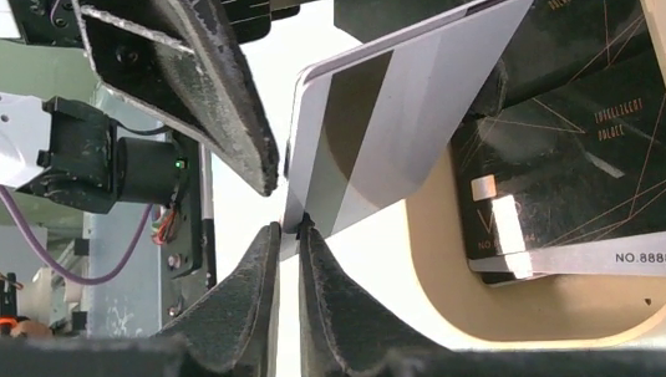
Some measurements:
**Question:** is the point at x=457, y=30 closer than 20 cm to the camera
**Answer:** Yes.

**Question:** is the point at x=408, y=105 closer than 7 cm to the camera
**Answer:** No.

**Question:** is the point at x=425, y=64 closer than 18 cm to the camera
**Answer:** Yes.

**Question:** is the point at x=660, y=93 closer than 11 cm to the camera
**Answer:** No.

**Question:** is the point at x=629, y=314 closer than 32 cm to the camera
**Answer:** Yes.

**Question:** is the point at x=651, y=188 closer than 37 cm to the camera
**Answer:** Yes.

